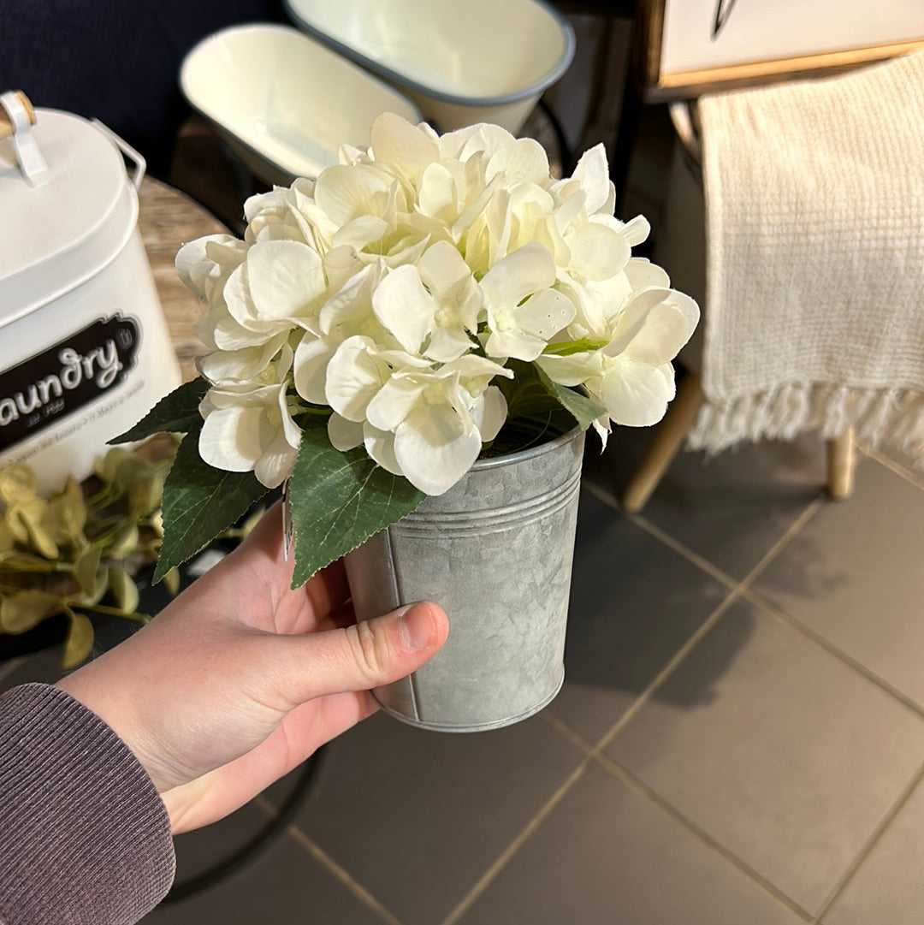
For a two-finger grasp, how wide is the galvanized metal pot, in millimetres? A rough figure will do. 83
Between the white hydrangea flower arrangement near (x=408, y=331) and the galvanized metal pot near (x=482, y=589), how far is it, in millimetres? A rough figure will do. 123
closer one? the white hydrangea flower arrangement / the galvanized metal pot white hydrangea flower arrangement
